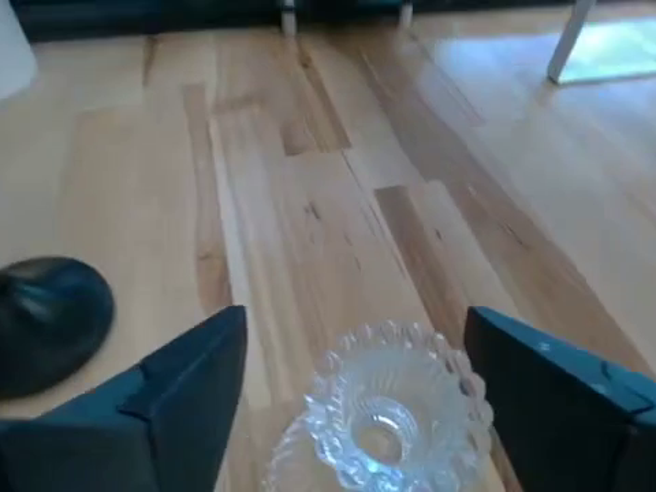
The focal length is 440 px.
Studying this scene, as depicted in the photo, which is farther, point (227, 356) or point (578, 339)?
point (578, 339)

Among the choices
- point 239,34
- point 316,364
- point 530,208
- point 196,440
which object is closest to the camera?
point 196,440

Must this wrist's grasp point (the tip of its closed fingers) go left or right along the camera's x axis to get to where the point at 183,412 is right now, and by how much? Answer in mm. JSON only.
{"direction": "left", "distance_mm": 32}

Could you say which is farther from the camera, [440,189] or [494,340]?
[440,189]

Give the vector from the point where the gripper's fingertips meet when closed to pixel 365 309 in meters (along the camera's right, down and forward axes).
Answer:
(0.008, 0.011, 0.101)

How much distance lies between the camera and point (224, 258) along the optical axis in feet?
0.737

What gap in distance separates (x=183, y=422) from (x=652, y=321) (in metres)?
0.230

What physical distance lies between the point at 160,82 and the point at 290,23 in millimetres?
125

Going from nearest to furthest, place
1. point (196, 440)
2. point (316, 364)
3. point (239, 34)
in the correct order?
point (196, 440) < point (316, 364) < point (239, 34)

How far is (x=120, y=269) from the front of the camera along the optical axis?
21.7 centimetres

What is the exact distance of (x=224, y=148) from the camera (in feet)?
0.922

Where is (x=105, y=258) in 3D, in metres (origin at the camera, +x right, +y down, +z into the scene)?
(-0.112, 0.007, 0.221)

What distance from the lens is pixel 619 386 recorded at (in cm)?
6.6

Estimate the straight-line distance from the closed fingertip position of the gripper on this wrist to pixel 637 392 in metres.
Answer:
0.057

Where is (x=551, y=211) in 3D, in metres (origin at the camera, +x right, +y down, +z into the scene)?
(0.130, -0.020, 0.258)

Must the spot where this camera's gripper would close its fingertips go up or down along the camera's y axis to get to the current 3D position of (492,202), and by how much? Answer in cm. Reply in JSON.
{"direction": "up", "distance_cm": 4.4}

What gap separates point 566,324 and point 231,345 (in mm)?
179

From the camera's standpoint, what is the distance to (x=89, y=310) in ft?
0.623

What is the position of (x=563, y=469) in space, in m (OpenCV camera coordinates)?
(0.038, 0.036, 0.072)

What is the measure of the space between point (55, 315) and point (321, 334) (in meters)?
0.113

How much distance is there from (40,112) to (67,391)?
0.211 metres

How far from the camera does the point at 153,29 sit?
370 millimetres

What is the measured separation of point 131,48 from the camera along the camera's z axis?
0.356m

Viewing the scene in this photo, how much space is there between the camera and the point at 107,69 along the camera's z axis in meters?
0.335

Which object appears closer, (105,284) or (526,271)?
(105,284)

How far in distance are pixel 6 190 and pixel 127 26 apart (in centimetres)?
19.1

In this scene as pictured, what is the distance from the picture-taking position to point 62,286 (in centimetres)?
19.1
